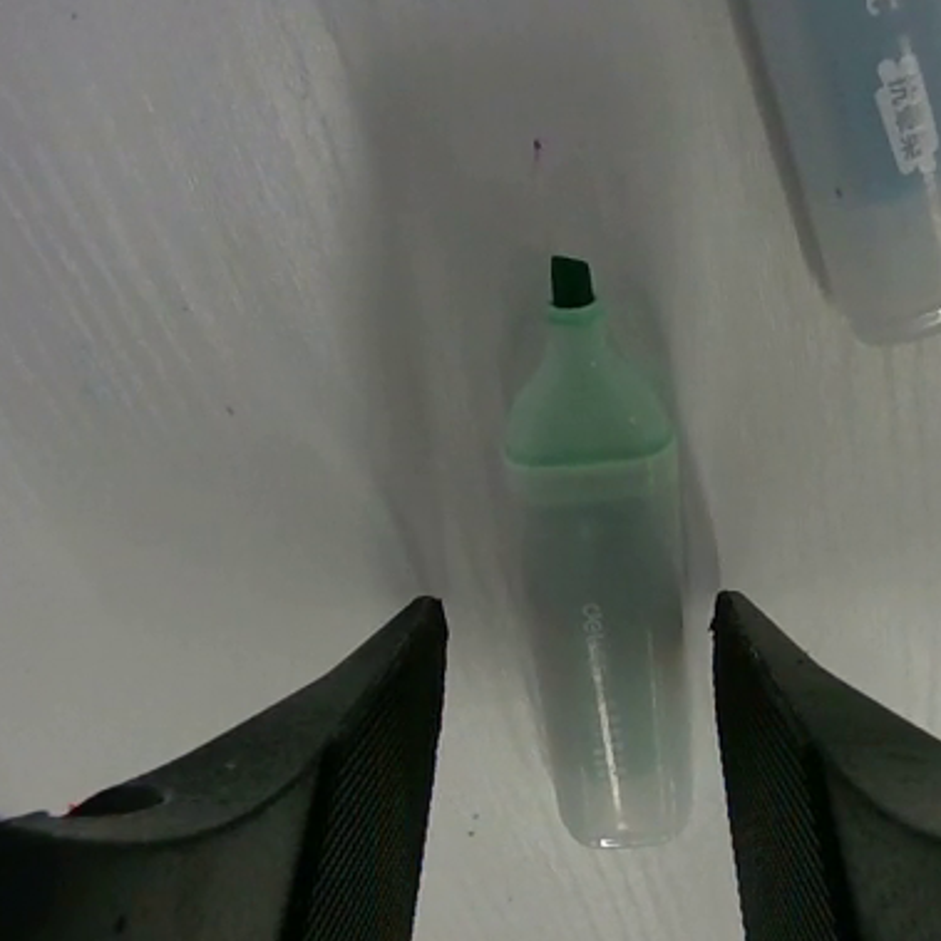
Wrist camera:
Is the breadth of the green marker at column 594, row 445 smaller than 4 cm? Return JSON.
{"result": true}
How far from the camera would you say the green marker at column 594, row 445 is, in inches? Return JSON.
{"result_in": 5.0}
